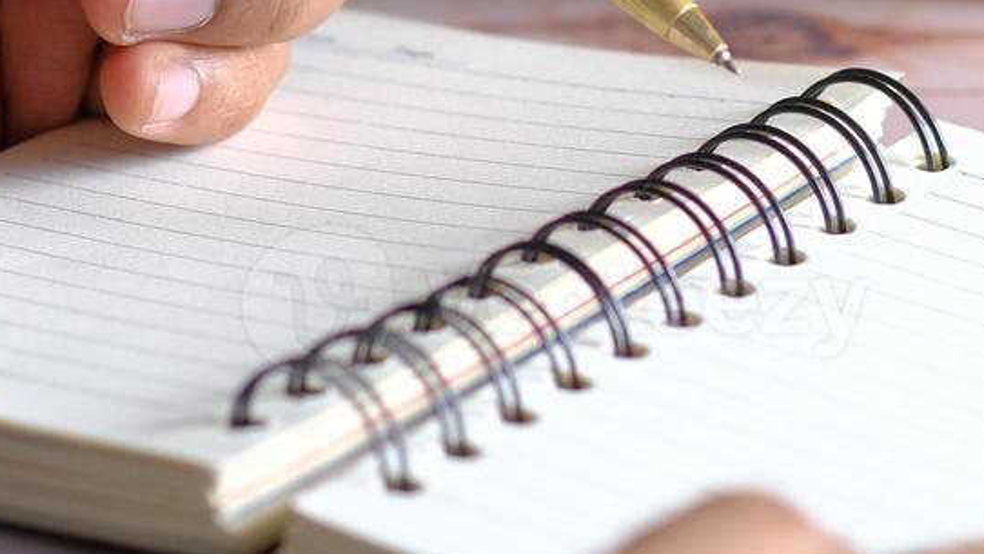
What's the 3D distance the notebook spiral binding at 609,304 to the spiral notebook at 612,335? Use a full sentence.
The Euclidean distance from the notebook spiral binding at 609,304 to the spiral notebook at 612,335 measures 0.3 centimeters.

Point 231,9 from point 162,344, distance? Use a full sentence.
Point 231,9 and point 162,344 are 7.1 centimeters apart.

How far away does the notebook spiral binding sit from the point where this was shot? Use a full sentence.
Seen from the camera, the notebook spiral binding lies at a depth of 41.3 centimeters.

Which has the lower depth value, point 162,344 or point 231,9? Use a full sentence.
Out of point 162,344 and point 231,9, closest to the camera is point 162,344.

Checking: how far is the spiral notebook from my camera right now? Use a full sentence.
Relative to the camera, the spiral notebook sits at a depth of 41.2 centimeters.

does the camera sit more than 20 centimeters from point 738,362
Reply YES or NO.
YES

